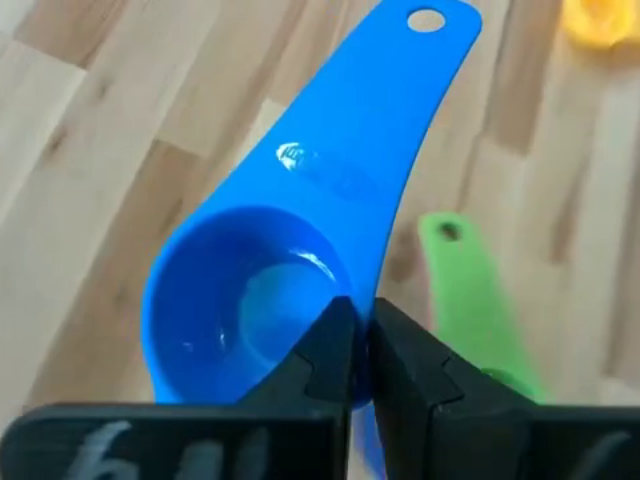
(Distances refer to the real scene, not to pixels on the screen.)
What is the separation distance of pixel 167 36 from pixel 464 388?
24.7 cm

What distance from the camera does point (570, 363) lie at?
0.895 feet

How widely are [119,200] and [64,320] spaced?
63 mm

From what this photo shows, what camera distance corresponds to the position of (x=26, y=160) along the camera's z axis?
8.24 inches

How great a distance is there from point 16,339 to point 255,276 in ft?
0.455

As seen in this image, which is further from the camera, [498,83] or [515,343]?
[498,83]

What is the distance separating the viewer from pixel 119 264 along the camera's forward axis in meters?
0.212

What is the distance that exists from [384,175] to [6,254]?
0.184 m

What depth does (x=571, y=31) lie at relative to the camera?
32.1cm

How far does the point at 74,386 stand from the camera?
198 mm

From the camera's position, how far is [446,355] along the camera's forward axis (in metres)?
0.074

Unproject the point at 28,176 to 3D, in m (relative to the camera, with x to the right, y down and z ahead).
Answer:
(-0.141, -0.031, 0.208)

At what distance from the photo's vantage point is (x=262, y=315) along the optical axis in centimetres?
12.7

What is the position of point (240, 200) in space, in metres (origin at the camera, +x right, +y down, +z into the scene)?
(-0.021, -0.010, 0.113)

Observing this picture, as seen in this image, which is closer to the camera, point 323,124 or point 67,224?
point 323,124

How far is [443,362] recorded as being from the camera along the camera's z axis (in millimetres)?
71

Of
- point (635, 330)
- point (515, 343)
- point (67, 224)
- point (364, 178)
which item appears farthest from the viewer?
point (635, 330)

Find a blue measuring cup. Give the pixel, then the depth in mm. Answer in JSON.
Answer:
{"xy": [295, 227], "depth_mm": 116}
